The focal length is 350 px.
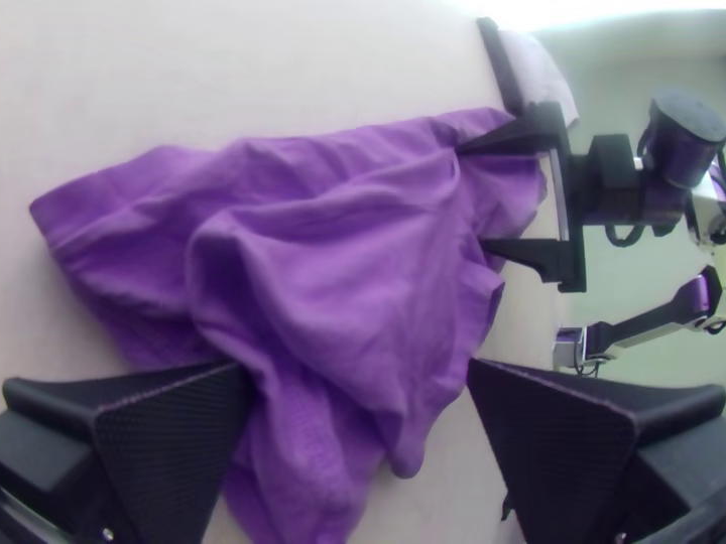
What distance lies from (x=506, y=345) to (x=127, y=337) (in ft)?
1.25

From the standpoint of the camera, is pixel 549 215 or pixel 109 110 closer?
pixel 109 110

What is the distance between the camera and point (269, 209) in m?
0.12

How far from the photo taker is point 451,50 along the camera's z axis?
13.24 inches

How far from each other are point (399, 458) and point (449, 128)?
221 mm

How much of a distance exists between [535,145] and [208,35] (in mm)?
254

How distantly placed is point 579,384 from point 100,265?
0.13m

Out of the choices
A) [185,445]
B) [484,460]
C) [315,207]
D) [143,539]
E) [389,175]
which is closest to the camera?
[143,539]

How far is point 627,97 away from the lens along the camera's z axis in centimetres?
129.6

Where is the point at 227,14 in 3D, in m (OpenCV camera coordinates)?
(-0.069, -0.131, 0.131)

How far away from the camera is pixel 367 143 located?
17.2 cm

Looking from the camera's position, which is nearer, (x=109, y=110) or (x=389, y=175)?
(x=109, y=110)

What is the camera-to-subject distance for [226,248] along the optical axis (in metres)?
0.10

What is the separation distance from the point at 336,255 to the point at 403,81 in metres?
0.19

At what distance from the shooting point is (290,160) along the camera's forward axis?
13.1cm

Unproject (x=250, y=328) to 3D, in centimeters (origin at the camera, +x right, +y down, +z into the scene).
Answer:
(-3.6, 1.8, 10.7)

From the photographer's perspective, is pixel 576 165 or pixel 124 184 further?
pixel 576 165

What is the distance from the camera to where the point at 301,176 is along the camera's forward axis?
136 millimetres

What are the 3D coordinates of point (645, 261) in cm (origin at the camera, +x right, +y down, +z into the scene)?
(145.4, -6.3, 135.4)

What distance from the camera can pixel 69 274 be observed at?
0.08 m

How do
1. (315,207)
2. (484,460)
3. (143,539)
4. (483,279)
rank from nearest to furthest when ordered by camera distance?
1. (143,539)
2. (315,207)
3. (483,279)
4. (484,460)

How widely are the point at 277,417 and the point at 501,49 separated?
0.59 metres

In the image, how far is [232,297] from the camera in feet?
0.34
